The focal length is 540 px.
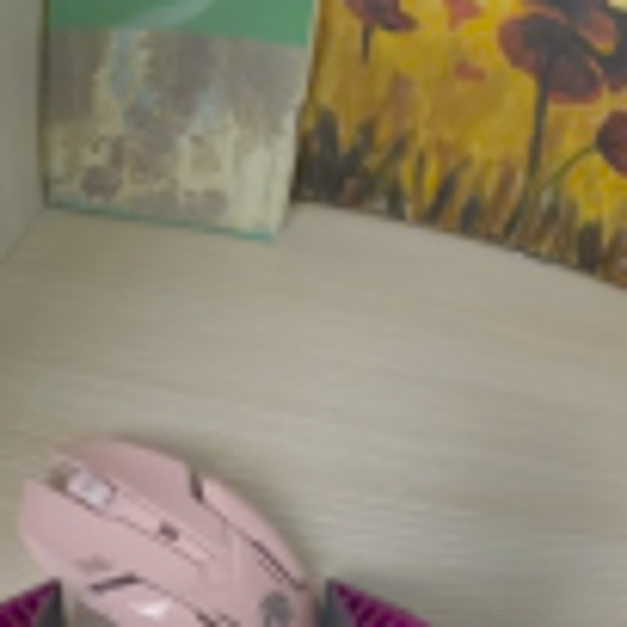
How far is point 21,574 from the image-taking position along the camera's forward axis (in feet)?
0.549

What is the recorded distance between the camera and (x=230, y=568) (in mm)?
158

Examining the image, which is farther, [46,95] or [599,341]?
[599,341]

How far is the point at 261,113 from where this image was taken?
1.014 feet

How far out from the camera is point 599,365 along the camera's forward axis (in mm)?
330

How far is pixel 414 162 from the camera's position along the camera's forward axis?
36.3 centimetres

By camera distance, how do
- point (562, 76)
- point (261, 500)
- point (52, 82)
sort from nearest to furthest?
point (261, 500) → point (52, 82) → point (562, 76)

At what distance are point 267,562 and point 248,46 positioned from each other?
27.1cm

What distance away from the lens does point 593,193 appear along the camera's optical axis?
36.2cm

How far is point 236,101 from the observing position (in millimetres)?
305

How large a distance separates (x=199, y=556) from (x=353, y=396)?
0.130m

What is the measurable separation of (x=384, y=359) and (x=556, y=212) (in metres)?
0.198

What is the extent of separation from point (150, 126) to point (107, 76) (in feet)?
0.141

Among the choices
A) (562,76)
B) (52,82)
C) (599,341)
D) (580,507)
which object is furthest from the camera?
(599,341)

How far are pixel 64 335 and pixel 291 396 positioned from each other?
0.405ft

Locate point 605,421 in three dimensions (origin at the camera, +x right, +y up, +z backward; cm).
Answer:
(18.8, -5.8, -29.5)

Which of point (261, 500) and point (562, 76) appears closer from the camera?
point (261, 500)

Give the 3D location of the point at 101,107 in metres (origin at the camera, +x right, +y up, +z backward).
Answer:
(-0.126, 0.134, -0.305)

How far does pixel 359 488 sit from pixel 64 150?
276 mm

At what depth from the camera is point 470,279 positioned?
362 millimetres

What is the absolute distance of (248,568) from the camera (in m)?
0.161

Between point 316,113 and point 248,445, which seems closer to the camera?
point 248,445

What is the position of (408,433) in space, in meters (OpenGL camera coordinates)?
(0.048, -0.057, -0.258)
